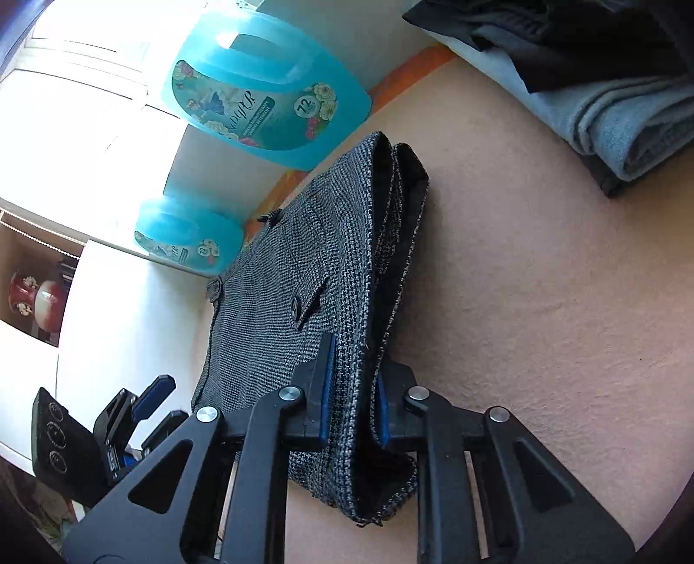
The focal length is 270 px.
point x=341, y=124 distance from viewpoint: 10.5 inches.
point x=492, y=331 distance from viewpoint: 4.3 inches.
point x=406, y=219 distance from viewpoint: 5.8 inches.
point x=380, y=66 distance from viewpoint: 9.9 inches.
